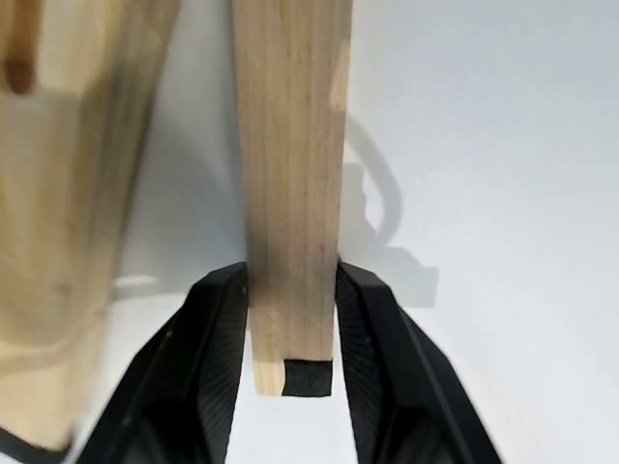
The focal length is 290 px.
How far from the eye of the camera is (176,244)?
10.2 cm

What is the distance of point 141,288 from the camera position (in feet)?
0.350

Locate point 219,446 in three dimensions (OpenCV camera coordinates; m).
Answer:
(-0.020, 0.046, 0.069)

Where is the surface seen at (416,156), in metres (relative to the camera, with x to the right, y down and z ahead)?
(0.034, -0.029, 0.091)

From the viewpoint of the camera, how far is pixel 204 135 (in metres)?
0.090

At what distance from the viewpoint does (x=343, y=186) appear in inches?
3.74

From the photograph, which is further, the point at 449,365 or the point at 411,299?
the point at 411,299

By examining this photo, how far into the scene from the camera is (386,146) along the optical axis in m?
0.090

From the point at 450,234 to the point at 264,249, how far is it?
6.2 cm

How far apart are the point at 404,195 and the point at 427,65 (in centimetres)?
3.7

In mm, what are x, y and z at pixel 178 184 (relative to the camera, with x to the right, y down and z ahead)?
(-41, -21, 95)

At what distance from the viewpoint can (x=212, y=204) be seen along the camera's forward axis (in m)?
0.097

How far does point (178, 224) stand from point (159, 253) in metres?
0.013

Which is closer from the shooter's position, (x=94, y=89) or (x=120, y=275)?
(x=94, y=89)

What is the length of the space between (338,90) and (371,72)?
0.054ft

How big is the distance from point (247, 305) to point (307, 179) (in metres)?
0.045

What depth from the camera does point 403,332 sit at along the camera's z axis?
0.065 metres

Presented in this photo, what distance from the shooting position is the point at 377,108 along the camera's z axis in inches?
3.42

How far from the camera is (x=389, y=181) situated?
0.094 meters

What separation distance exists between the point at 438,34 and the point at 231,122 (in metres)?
0.063
